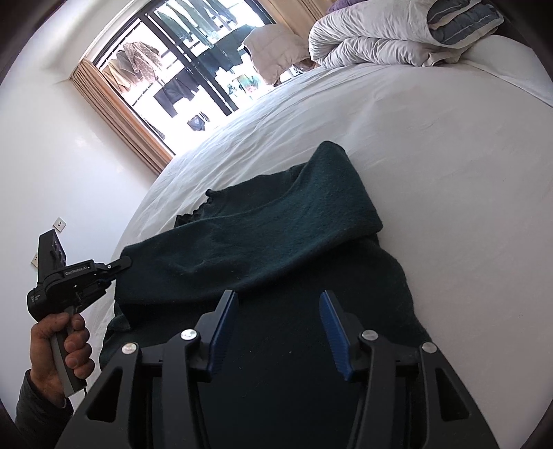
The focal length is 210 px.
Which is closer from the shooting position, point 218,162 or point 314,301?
point 314,301

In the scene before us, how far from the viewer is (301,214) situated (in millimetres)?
220

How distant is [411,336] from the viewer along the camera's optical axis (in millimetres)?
103

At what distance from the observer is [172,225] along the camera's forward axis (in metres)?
0.43

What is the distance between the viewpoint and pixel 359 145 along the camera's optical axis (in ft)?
0.88

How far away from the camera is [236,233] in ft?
0.85

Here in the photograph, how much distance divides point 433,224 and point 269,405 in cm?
19.7

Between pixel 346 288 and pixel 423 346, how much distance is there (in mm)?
92

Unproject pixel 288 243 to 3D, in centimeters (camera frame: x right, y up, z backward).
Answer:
(1.1, -0.5, -20.5)

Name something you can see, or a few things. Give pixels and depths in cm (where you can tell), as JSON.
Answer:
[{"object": "window", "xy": [180, 69]}, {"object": "sweater", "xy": [277, 225], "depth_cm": 23.5}]

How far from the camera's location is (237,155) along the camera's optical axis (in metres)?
0.50

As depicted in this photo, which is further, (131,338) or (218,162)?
(218,162)

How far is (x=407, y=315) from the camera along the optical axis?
0.371 ft

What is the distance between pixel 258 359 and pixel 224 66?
330.6 cm

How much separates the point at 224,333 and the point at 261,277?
105mm

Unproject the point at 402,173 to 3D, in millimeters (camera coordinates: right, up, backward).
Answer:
(141, 73, -198)

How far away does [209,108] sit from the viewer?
9.372 ft

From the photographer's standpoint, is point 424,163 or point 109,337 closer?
point 424,163
